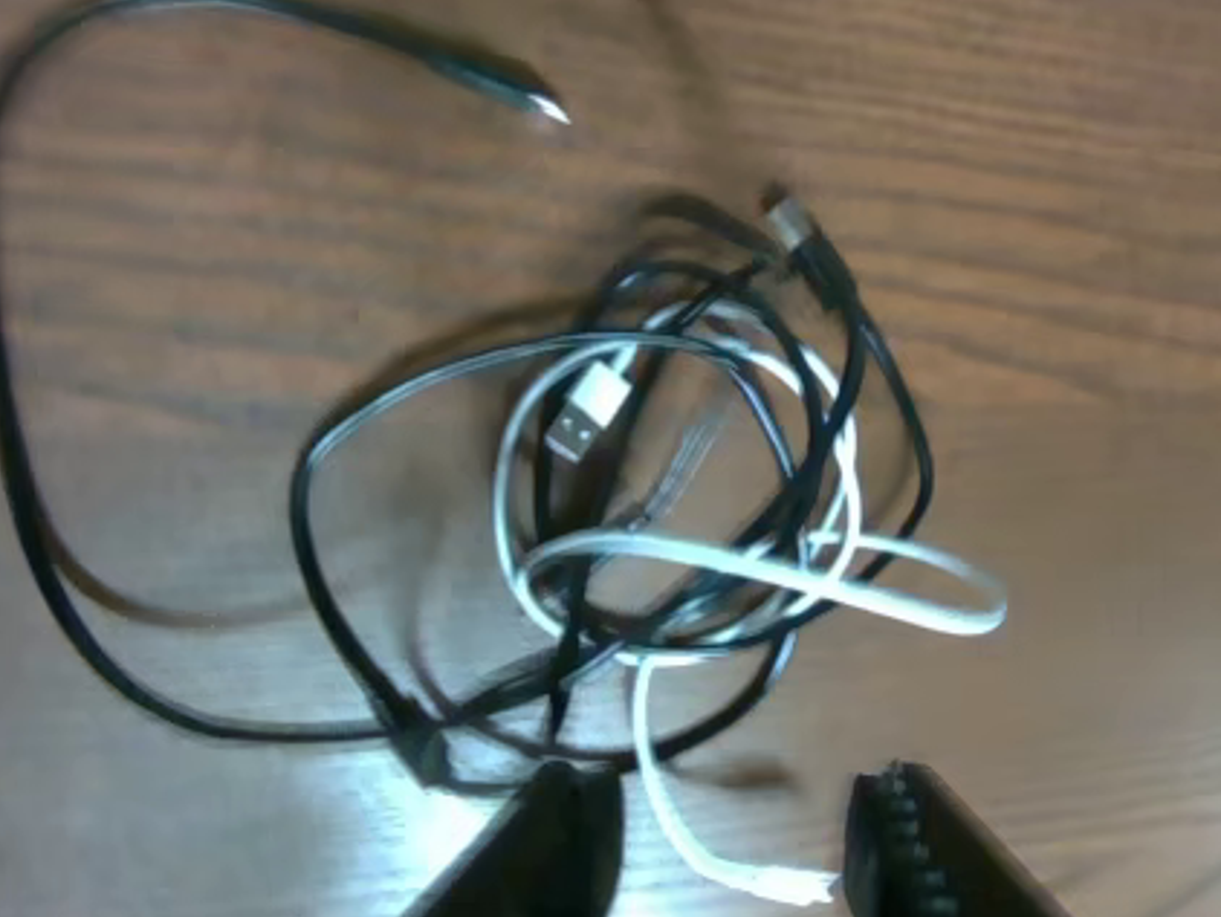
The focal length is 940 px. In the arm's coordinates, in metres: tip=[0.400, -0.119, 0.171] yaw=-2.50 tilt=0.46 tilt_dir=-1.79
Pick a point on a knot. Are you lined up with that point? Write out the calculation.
Knot: at (707, 559)
Going straight down, the gripper lands at: (506, 507)
Gap right in the picture ~ 0.055 m
Gap up in the picture ~ -0.018 m
Picture right, in the arm's axes = (cos(yaw), sin(yaw)) = (cos(-2.50), sin(-2.50)) = (-0.801, -0.598)
Picture up, in the arm's axes = (-sin(yaw), cos(yaw)) = (0.598, -0.801)
Move = gap right * picture right + gap up * picture up = 0.055 * (-0.801, -0.598) + (-0.018) * (0.598, -0.801) = (-0.055, -0.018) m
Goal = tip + move = (0.400, -0.119) + (-0.055, -0.018) = (0.345, -0.137) m
Length of the move = sqrt((-0.055)**2 + (-0.018)**2) = 0.058 m
Lined up (within 0.02 m)? 0.058 >= 0.02, so no
